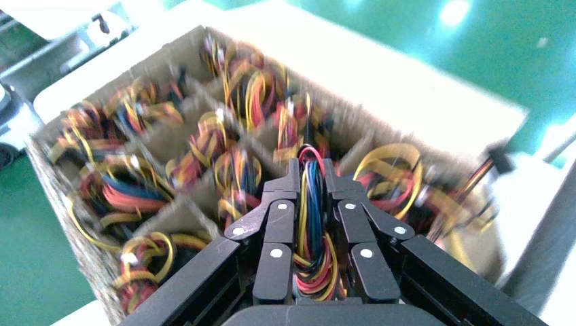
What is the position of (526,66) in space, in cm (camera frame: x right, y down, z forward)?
(118.2, -49.7, 146.5)

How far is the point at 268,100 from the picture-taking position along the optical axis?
334 mm

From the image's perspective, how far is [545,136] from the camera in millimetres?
1254

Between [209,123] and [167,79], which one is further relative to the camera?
[167,79]

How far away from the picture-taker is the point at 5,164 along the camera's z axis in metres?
1.49

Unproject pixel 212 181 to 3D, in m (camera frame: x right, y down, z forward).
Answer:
(-0.074, 0.015, 0.283)

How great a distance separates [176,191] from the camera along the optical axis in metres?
0.28

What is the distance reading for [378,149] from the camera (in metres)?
0.28

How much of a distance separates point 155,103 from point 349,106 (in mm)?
223

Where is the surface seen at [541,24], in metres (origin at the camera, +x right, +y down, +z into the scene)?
(1.373, -0.775, 1.607)

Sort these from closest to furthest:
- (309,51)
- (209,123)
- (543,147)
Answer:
(209,123), (309,51), (543,147)

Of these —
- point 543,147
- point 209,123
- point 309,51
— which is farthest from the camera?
point 543,147

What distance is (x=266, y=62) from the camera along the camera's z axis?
332 mm

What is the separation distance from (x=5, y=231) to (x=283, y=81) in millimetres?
1633

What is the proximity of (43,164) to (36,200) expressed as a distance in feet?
4.73

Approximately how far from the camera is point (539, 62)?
1.47 m

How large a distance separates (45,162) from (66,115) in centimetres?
6.7

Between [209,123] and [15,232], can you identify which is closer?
[209,123]

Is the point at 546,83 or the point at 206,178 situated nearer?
the point at 206,178

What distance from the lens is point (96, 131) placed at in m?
0.32

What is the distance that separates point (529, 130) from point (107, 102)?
1.57 meters

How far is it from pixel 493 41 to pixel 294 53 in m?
1.73

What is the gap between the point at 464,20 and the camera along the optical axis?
5.596 ft
